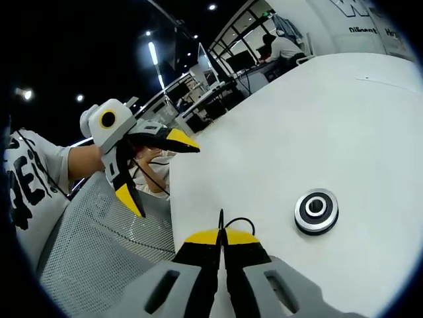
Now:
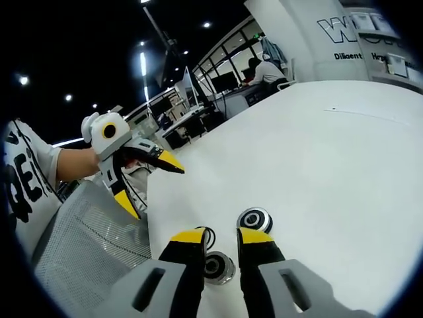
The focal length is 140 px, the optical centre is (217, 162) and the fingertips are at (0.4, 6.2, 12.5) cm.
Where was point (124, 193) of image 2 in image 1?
[126, 188]
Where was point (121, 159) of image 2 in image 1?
[128, 150]
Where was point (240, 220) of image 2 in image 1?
[300, 206]
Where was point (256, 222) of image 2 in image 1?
[323, 210]
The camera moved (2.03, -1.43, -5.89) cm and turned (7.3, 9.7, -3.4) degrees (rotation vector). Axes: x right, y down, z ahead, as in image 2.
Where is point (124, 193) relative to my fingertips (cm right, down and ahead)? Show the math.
Same point in image 1: (126, 188)
Lens distortion: too large to triangulate
Depth by eye ≈ 15.7 cm
Right of the camera ≈ -12.7 cm
Down from the camera ≈ 4.3 cm
From the fingertips = (right, down, depth) - fingertips = (-12.7, 4.3, 15.7) - (0.4, 6.2, 12.5) = (-13.1, -1.9, 3.2) cm
Would the fingertips close on that exact spot? no
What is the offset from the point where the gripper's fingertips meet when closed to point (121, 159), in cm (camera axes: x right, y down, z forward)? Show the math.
Same point in image 1: (128, 150)
Lens distortion: too large to triangulate
Depth by eye ≈ 22.2 cm
Right of the camera ≈ -18.5 cm
Down from the camera ≈ -0.5 cm
From the fingertips = (right, down, depth) - fingertips = (-18.5, -0.5, 22.2) - (0.4, 6.2, 12.5) = (-18.9, -6.7, 9.7) cm
Would the fingertips close on that exact spot? no
